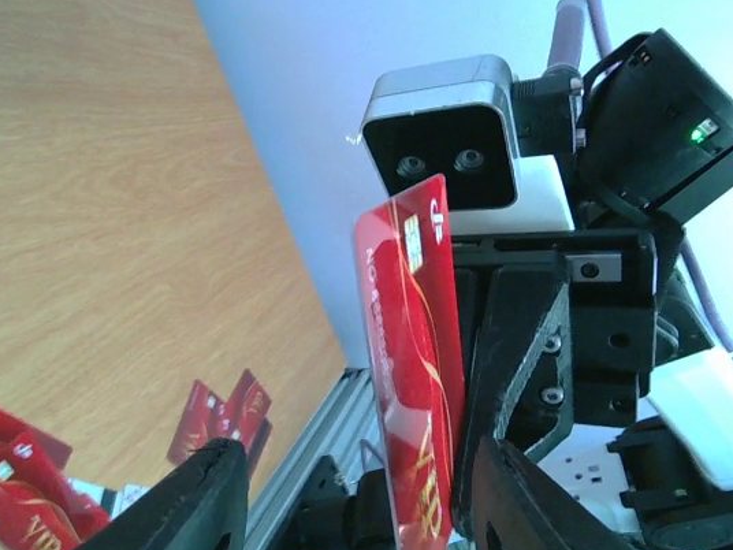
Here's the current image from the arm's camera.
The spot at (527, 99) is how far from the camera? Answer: 151 mm
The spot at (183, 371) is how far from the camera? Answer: 503 mm
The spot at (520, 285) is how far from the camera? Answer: 167 mm
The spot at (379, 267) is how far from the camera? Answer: 93 mm
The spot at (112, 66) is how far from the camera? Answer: 531 mm
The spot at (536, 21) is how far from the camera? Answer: 646 mm
